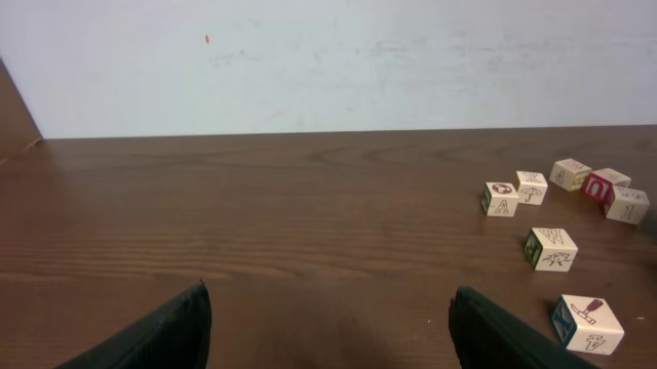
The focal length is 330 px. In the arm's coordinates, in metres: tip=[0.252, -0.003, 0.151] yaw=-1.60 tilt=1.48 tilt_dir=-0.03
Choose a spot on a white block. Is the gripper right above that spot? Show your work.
White block: at (585, 322)
Where the gripper would land: below the picture
Offset right in the picture ≈ 0.183 m
Offset up in the picture ≈ 0.088 m
Picture right, in the arm's axes = (cos(yaw), sin(yaw)) = (cos(-1.60), sin(-1.60)) = (-0.029, -1.000)
Picture up, in the arm's axes = (-sin(yaw), cos(yaw)) = (1.000, -0.029)
Move = offset right * picture right + offset up * picture up = 0.183 * (-0.029, -1.000) + 0.088 * (1.000, -0.029) = (0.083, -0.186) m
Target = tip + move = (0.252, -0.003) + (0.083, -0.186) = (0.335, -0.189) m
Length of the move = sqrt(0.083^2 + (-0.186)^2) = 0.204 m
Lined up (within 0.02 m)? 0.204 >= 0.02, so no
